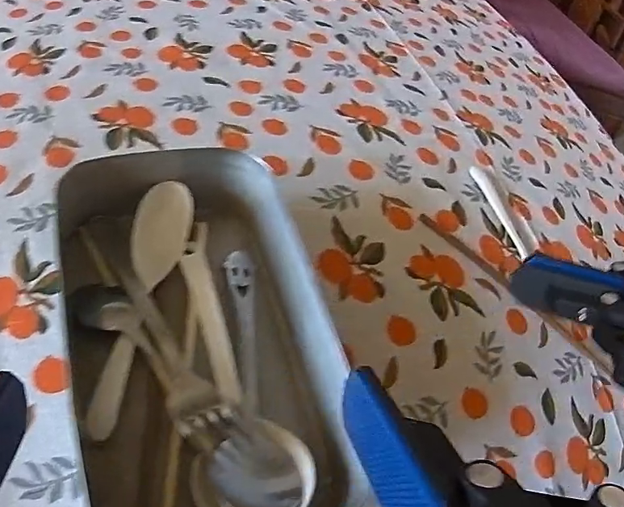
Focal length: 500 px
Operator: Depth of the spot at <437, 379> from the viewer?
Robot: 0.297 metres.
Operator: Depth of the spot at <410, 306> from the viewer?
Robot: 0.322 metres.
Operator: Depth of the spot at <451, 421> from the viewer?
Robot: 0.282 metres.
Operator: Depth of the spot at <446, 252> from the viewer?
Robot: 0.362 metres.
